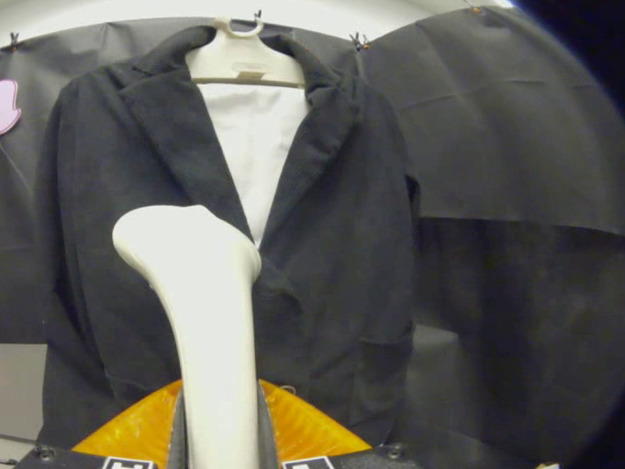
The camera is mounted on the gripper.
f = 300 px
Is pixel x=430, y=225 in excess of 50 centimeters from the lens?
Yes.

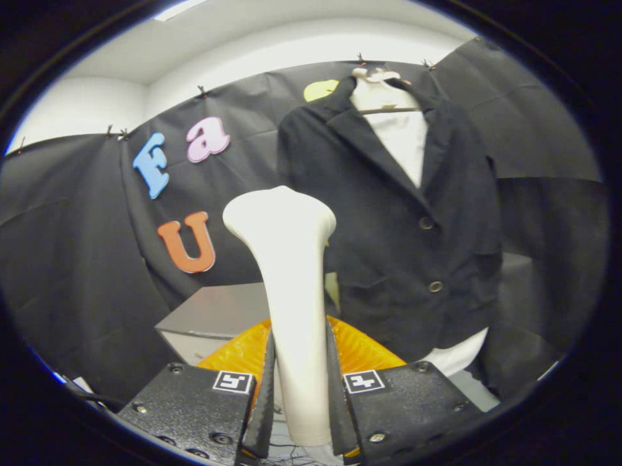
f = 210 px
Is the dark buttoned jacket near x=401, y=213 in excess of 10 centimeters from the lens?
Yes.

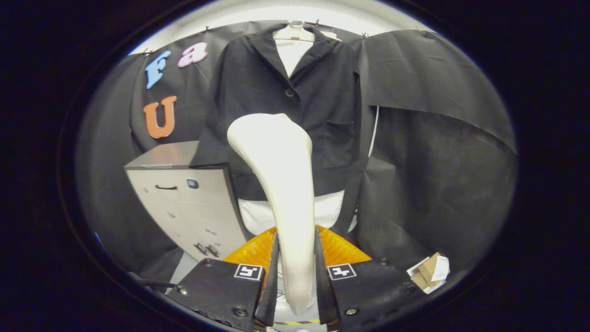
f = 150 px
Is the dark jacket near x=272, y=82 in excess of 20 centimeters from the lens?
Yes.

